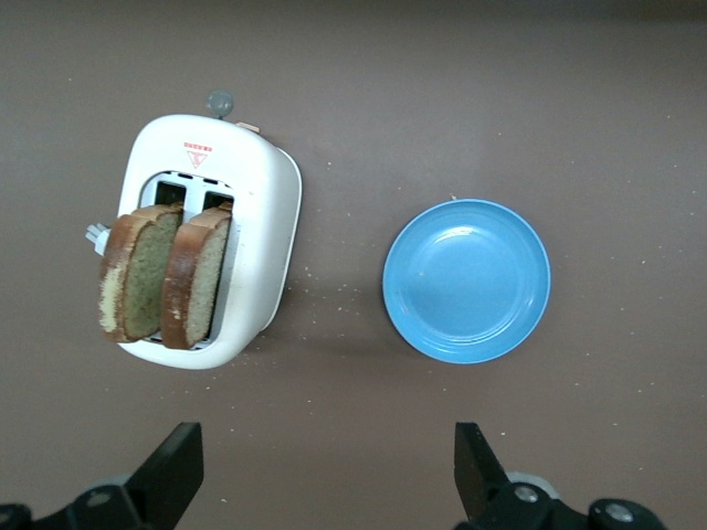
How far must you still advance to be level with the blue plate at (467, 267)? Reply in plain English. Approximately 359 mm.
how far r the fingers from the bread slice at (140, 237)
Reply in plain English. The gap is 222 mm.
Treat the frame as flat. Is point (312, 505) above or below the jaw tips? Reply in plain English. Point (312, 505) appears below the jaw tips in the frame.
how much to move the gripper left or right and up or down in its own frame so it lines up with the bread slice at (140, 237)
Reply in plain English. Move the gripper 147 mm left and 73 mm up.
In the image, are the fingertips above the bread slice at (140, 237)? No.
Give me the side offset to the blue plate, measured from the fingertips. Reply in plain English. It comes to 143 mm right.
